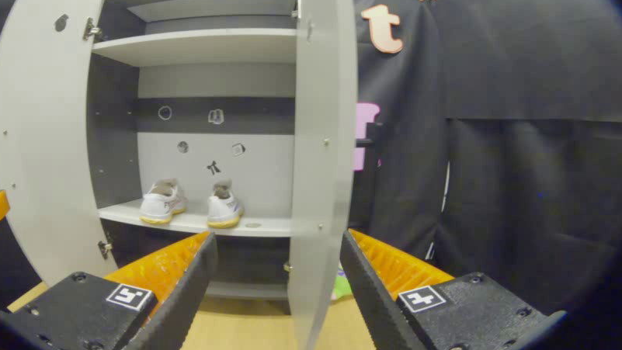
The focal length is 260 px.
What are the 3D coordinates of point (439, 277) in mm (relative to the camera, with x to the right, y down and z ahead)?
(61, 56, 95)

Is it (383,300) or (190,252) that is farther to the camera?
(190,252)

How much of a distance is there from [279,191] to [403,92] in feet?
2.369

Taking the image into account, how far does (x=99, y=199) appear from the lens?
0.436 meters

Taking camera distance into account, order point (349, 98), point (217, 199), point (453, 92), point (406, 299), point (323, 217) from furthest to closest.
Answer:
point (453, 92)
point (217, 199)
point (323, 217)
point (349, 98)
point (406, 299)

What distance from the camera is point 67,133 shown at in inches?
11.95

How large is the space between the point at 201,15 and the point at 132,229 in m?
0.778

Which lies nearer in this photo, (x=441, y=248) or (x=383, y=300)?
(x=383, y=300)

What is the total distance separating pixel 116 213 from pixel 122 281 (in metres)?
0.515

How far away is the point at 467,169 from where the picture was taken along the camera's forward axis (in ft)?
3.100

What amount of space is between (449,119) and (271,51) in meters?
0.889

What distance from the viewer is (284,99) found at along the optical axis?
67.3 centimetres

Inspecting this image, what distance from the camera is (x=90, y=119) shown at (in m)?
0.381

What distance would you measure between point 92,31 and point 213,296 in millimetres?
770

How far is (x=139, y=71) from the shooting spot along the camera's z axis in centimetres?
56.8

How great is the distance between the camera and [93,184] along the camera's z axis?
412mm

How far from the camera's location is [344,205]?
200 mm

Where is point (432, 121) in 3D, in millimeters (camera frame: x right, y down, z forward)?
(570, -254, 1022)

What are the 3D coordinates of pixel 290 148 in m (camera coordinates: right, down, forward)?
(-0.060, -0.086, 0.715)

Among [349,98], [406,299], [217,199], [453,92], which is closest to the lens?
[406,299]

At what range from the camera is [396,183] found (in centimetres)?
108.9

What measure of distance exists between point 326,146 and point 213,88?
1.825ft

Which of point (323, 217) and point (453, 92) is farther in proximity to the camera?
point (453, 92)
